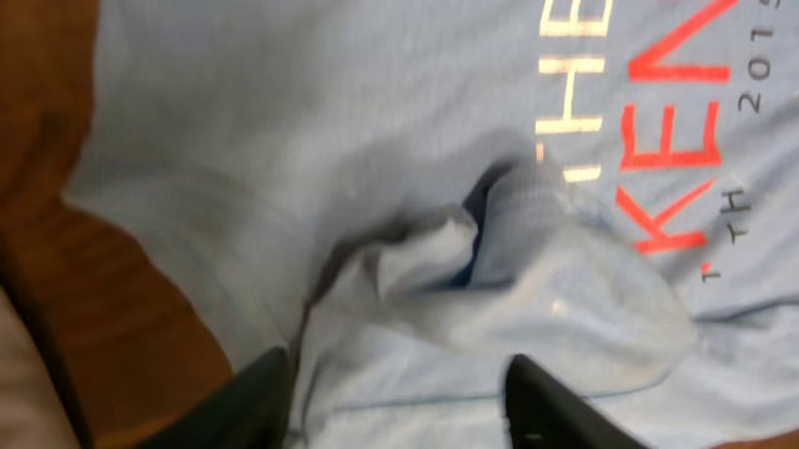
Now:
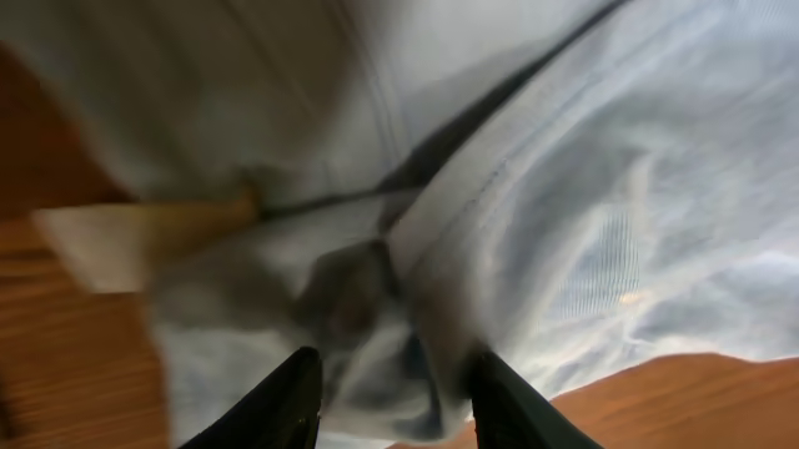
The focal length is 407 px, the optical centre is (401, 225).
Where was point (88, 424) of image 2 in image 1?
out of view
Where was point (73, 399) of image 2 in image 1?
out of view
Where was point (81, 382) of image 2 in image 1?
out of view
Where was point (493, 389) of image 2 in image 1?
on the gripper
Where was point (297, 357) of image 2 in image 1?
on the gripper
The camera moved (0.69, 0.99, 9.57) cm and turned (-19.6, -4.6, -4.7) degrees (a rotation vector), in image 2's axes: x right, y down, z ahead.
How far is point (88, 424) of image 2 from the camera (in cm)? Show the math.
Match in image 1: out of view, so can't triangulate
Depth ~ 13.9 cm
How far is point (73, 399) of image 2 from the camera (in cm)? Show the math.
Match in image 1: out of view, so can't triangulate
Depth ~ 13.1 cm
